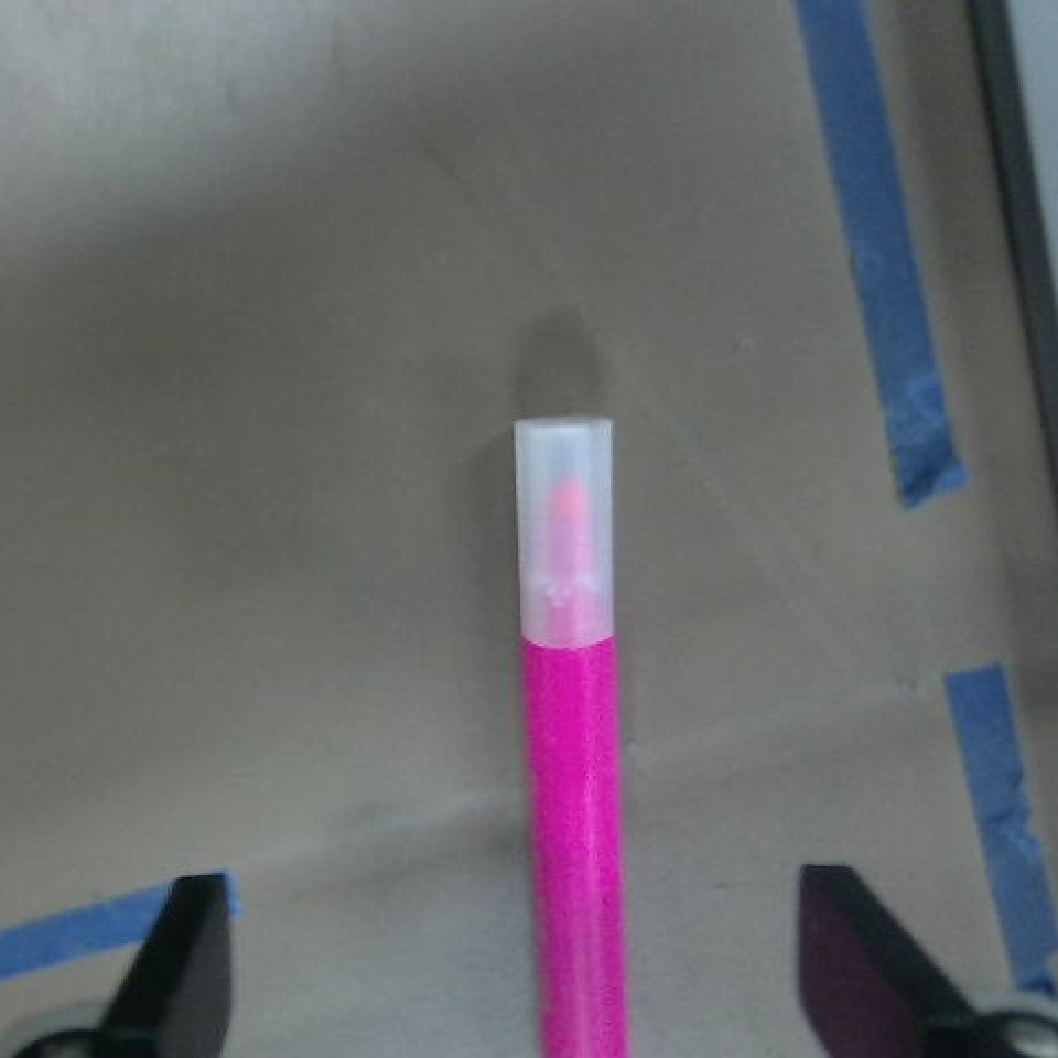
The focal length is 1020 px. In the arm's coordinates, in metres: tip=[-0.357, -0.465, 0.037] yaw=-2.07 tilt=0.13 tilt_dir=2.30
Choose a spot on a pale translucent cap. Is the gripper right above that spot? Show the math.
Pale translucent cap: pixel (563, 452)
Going straight down, the gripper lands at: (501, 774)
Gap right in the picture ≈ 0.010 m
Gap up in the picture ≈ 0.065 m
Picture right, in the arm's axes = (cos(yaw), sin(yaw)) = (cos(-2.07), sin(-2.07)) = (-0.479, -0.878)
Picture up, in the arm's axes = (-sin(yaw), cos(yaw)) = (0.878, -0.479)
Move = gap right × picture right + gap up × picture up = 0.010 × (-0.479, -0.878) + 0.065 × (0.878, -0.479) = (0.052, -0.040) m
Target = tip + move = (-0.357, -0.465) + (0.052, -0.040) = (-0.305, -0.505) m
Length of the move = √(0.052² + (-0.040)²) = 0.066 m
Lined up (within 0.02 m)? 0.066 ≥ 0.02, so no
